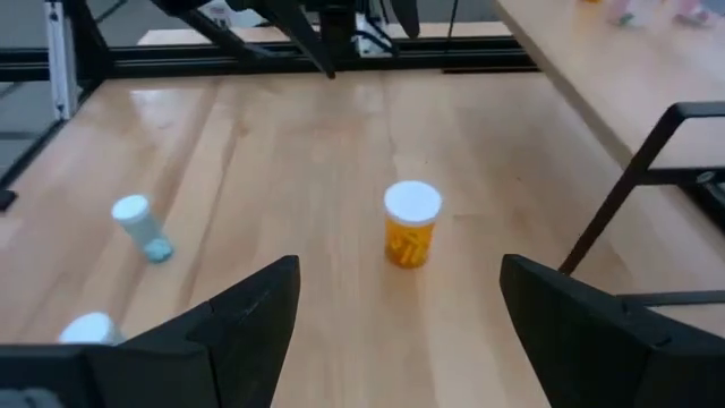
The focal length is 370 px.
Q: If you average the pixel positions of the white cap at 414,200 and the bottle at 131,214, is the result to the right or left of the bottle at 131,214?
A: Right
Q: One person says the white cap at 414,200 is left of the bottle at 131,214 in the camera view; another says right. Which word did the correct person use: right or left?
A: Right
